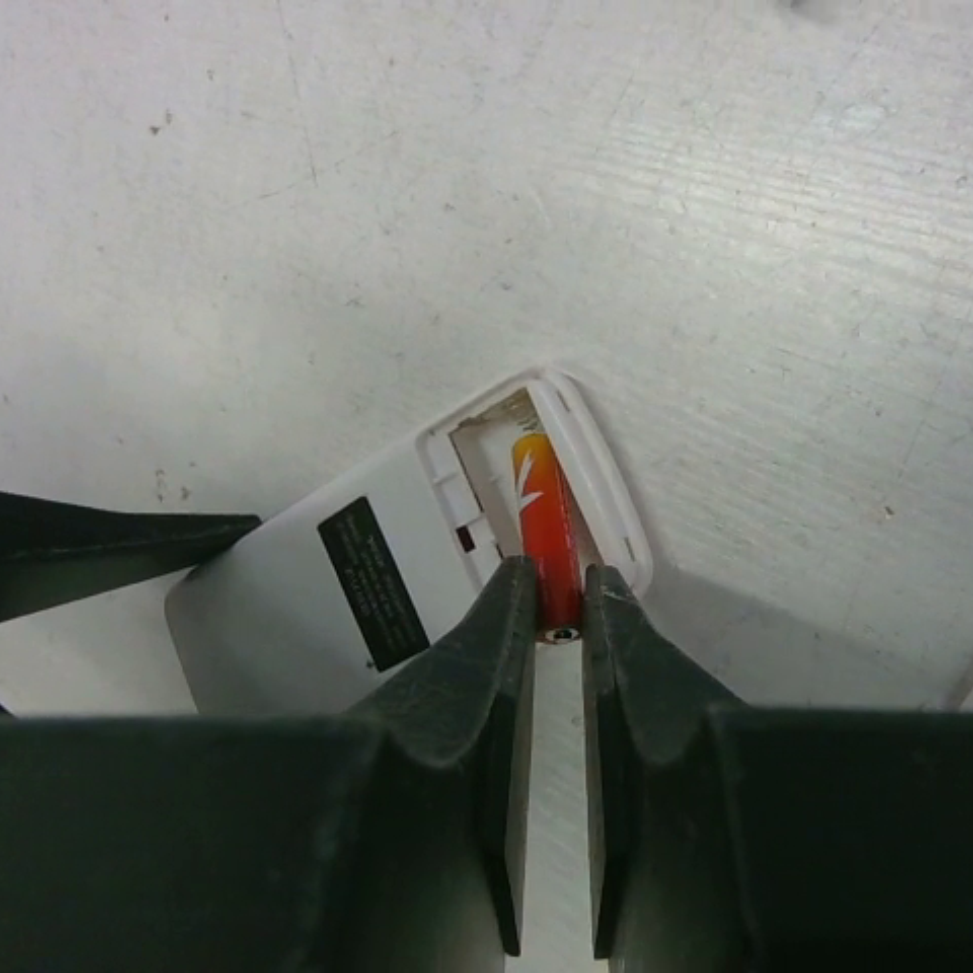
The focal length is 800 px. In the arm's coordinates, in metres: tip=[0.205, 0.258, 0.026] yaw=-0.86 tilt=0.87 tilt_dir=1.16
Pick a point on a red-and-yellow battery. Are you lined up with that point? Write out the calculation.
Red-and-yellow battery: at (542, 485)
Spot straight below the gripper: (614, 560)
Gap right in the picture ~ -0.008 m
Gap up in the picture ~ 0.016 m
Picture right, in the arm's axes = (cos(yaw), sin(yaw)) = (cos(-0.86), sin(-0.86)) = (0.652, -0.758)
Picture up, in the arm's axes = (-sin(yaw), cos(yaw)) = (0.758, 0.652)
Move = gap right * picture right + gap up * picture up = -0.008 * (0.652, -0.758) + 0.016 * (0.758, 0.652) = (0.007, 0.016) m
Target = tip + move = (0.205, 0.258) + (0.007, 0.016) = (0.212, 0.274) m
Distance to move = sqrt(0.007**2 + 0.016**2) = 0.017 m
Lined up (within 0.02 m)? 0.017 < 0.02, so yes
